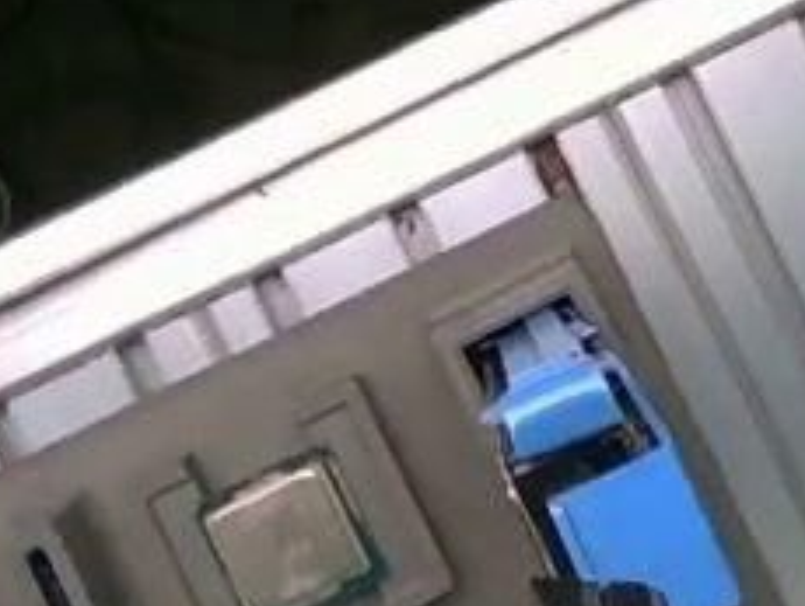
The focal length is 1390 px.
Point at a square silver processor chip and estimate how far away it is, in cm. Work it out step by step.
Location: (292, 551)
Endpoints: (257, 479), (319, 605)
Size in the image = √((319 − 257)² + (605 − 479)²) = 140 px
Real size ≈ 3.5 cm
Distance from the camera = focal length × real size ÷ size in the image = 1390 × 3.5 ÷ 140 = 34.8 cm
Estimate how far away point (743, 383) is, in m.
0.368
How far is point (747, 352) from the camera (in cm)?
36.6
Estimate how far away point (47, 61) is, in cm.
119.3
